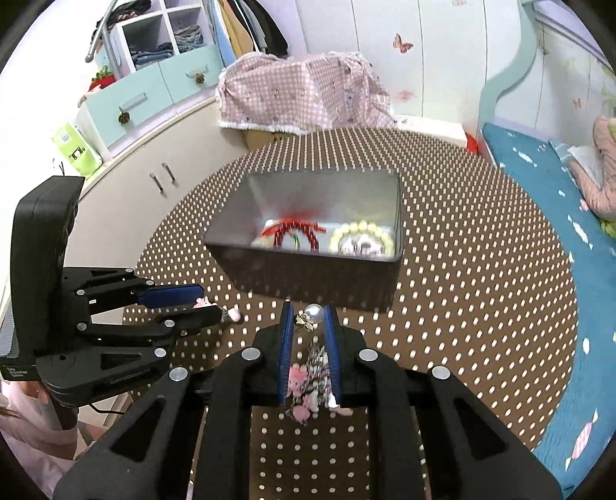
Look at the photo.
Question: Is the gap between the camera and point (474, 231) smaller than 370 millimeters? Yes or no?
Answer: yes

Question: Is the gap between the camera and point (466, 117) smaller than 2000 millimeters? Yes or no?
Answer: yes

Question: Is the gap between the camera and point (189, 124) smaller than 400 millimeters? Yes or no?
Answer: no

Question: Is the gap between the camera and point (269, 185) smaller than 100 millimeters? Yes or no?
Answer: no

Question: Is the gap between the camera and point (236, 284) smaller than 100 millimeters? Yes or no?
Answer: no

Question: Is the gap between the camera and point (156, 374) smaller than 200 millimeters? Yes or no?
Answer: yes

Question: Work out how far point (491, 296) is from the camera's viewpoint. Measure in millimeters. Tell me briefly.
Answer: I'd say 159 millimeters.

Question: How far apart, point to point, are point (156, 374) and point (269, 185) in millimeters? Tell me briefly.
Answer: Around 189 millimeters.

